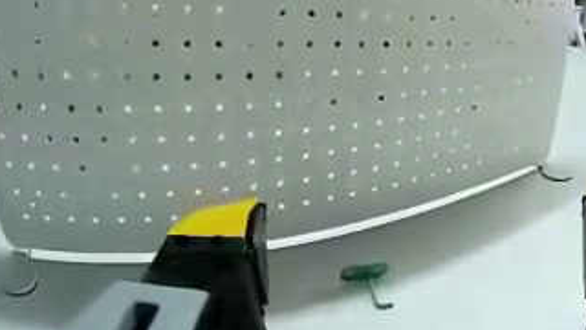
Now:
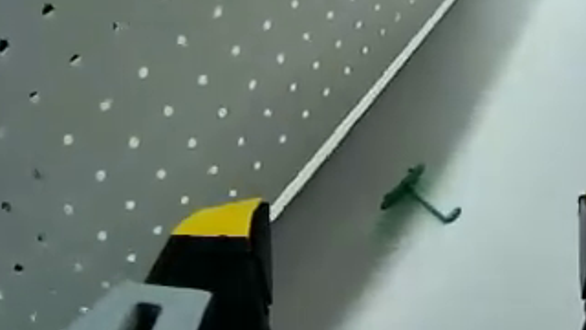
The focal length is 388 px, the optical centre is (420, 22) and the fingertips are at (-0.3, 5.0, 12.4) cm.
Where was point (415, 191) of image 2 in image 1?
[370, 281]
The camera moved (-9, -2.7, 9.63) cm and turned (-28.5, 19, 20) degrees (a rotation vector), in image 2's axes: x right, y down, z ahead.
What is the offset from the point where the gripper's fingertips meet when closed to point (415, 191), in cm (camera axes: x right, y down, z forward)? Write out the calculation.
Match in image 1: (370, 281)
Lens distortion: too large to triangulate
Depth ≈ 25.4 cm
Right of the camera ≈ -0.4 cm
Down from the camera ≈ 11.8 cm
Offset = (right, down, depth) − fingertips = (-0.4, 11.8, 25.4) − (-0.3, 5.0, 12.4) = (-0.1, 6.8, 13.0) cm
Between the fingers? no
